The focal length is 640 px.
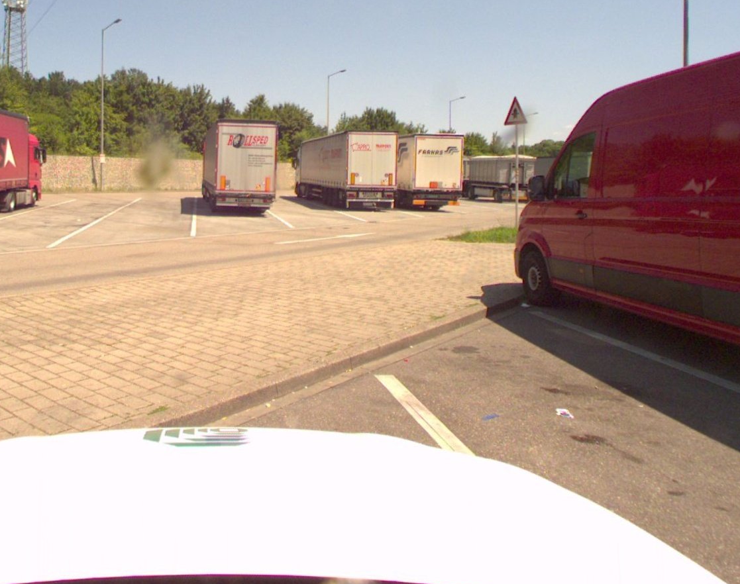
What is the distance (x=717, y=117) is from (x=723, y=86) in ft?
0.78

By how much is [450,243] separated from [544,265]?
6.78m

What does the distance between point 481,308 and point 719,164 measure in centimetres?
299

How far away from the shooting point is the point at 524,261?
30.8 feet

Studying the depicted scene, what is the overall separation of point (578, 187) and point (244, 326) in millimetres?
4388

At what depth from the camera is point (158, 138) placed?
53.1 meters

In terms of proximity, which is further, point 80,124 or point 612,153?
point 80,124

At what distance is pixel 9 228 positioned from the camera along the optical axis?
17.5m

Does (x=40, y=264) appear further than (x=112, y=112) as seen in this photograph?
No

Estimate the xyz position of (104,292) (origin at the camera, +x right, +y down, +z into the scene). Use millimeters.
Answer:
(-3304, 76, 7593)

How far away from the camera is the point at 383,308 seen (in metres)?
7.73

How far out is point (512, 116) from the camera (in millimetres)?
20392

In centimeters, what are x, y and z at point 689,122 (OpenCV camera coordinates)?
(254, -144, 618)

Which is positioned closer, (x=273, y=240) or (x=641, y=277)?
(x=641, y=277)

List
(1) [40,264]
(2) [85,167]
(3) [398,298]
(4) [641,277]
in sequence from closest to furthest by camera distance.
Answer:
(4) [641,277], (3) [398,298], (1) [40,264], (2) [85,167]

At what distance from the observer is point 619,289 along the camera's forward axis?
723cm

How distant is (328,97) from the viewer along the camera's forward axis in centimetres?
6770

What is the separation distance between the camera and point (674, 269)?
6401mm

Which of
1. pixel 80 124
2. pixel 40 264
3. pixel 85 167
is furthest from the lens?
pixel 80 124

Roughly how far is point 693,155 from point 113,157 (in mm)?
47612

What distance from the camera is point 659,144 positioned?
6543mm

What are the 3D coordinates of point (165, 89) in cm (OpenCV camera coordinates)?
(-1851, -1802, 5464)

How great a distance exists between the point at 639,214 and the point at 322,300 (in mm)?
3324
